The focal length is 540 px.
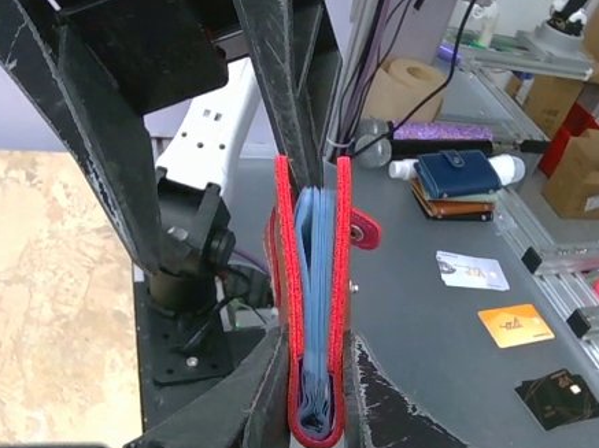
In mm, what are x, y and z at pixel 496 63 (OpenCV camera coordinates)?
(483, -392, 1288)

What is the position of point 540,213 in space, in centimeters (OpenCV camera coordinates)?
(114.3, -5.3, 244.6)

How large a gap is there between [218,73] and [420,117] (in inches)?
27.55

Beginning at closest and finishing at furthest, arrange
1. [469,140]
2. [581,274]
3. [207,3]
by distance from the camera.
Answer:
[207,3], [581,274], [469,140]

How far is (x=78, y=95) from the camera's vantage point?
6.71 inches

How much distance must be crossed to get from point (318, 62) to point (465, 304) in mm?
494

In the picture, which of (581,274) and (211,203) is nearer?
(211,203)

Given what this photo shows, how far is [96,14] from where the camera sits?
18.2 centimetres

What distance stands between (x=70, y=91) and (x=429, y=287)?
540 millimetres

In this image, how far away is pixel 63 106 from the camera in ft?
0.555

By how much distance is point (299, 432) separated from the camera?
0.119 m

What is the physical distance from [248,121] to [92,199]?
26.4 cm

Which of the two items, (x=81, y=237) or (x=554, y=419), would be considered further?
(x=81, y=237)

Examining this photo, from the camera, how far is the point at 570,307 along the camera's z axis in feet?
2.182

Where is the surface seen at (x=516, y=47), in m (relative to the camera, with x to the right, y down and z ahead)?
(0.556, -0.454, 1.347)

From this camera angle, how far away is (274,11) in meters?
0.158

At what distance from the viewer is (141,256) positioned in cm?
17.4

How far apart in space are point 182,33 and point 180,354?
0.371 m

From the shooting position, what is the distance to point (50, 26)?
17.0cm

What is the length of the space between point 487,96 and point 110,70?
1.067 meters

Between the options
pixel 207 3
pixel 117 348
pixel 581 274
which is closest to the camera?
pixel 207 3

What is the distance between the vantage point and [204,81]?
0.701 ft
